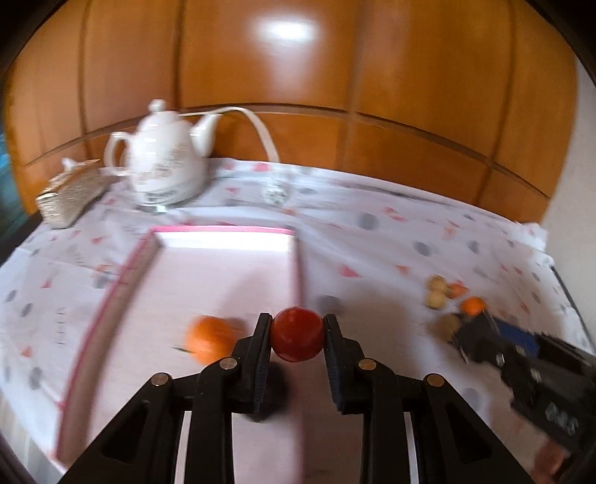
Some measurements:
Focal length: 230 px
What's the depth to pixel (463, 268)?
303 millimeters
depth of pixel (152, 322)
186 millimeters
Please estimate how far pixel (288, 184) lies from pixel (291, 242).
231 millimeters
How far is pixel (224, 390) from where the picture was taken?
66 millimeters
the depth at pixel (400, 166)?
439 millimeters
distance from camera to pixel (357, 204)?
394 millimeters
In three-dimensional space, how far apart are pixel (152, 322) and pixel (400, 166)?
523 millimeters
